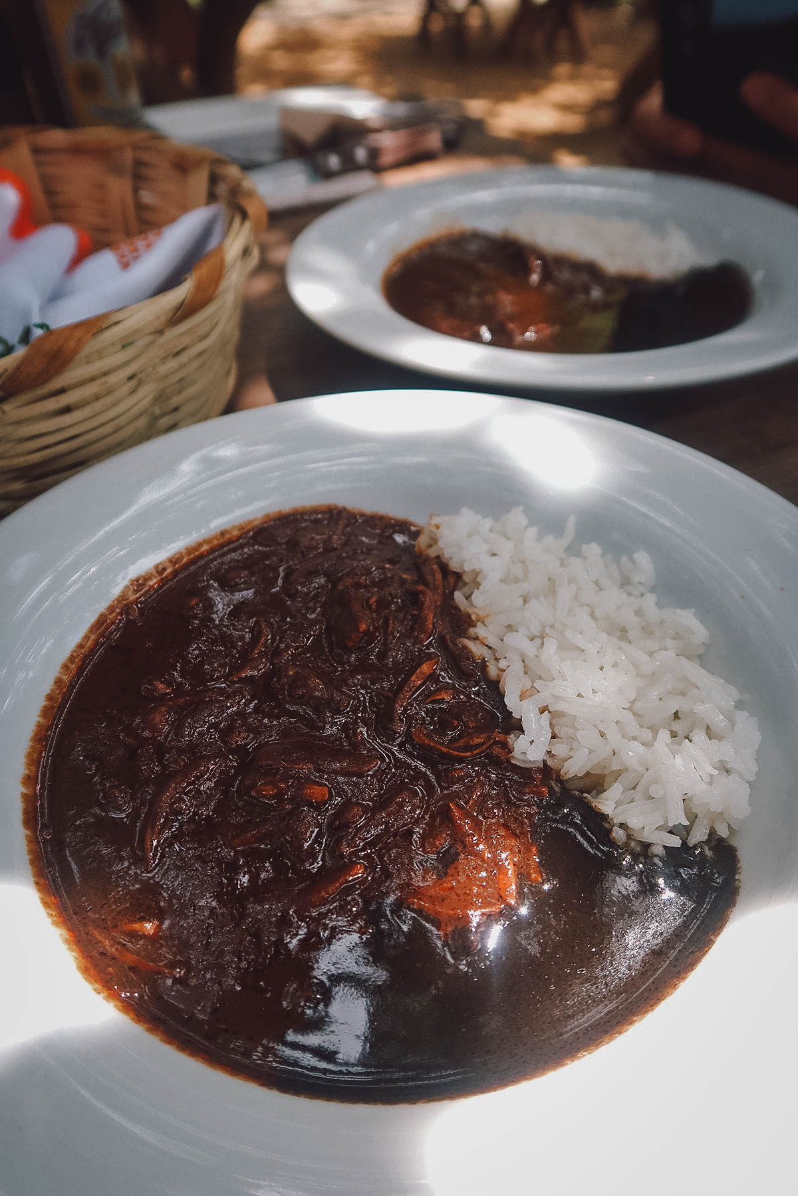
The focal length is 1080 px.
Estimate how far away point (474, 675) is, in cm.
28.2
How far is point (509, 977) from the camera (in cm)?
22.2
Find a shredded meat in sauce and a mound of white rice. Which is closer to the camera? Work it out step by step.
Shredded meat in sauce: pixel (341, 832), depth: about 24.4 cm
Mound of white rice: pixel (602, 677), depth: about 27.1 cm
Depths: 24.4 < 27.1
Closer to the camera: shredded meat in sauce
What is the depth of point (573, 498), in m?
0.31
